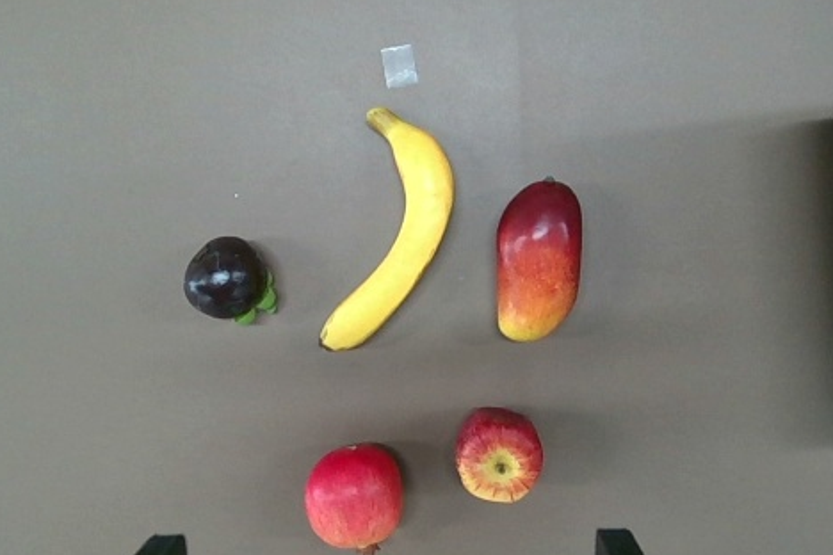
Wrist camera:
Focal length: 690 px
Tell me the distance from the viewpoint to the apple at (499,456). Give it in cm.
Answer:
51.3 centimeters.
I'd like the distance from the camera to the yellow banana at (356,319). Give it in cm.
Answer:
52.4 centimeters.
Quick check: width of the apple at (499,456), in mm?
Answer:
64 millimeters.
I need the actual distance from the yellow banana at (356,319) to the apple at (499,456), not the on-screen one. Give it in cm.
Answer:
14.8 centimeters.
